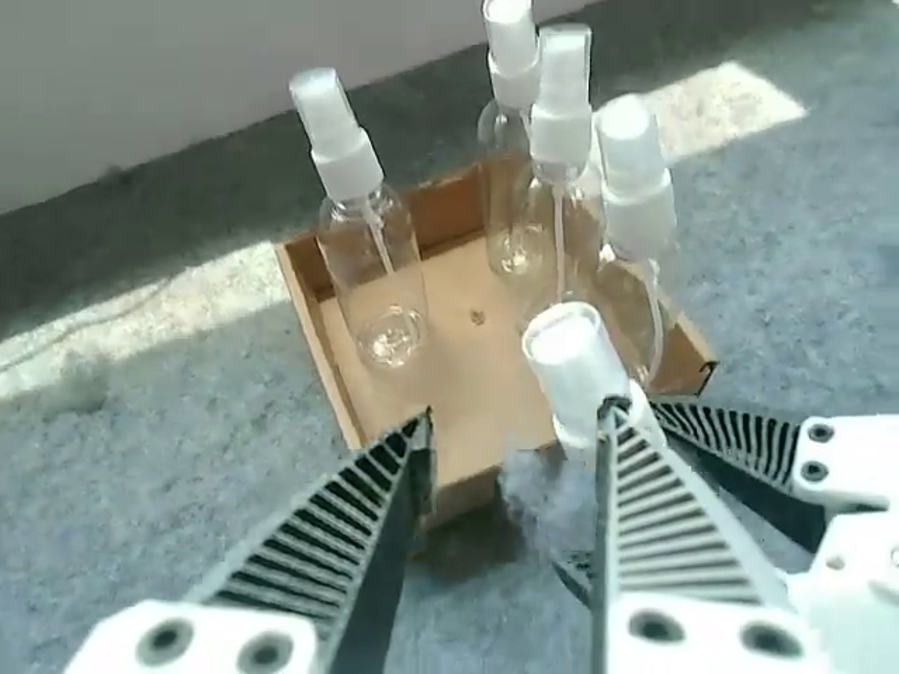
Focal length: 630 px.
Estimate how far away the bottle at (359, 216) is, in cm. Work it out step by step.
Physical size ≈ 3.6 cm
Edges: (319, 227), (405, 205)
Size in the image = √((405 - 319)² + (227 - 205)²) = 89 px
Depth = focal length · physical size / size in the image = 630 · 3.6 / 89 = 25.5 cm
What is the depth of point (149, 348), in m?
0.34
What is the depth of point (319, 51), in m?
0.42
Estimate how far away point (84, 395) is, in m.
0.33
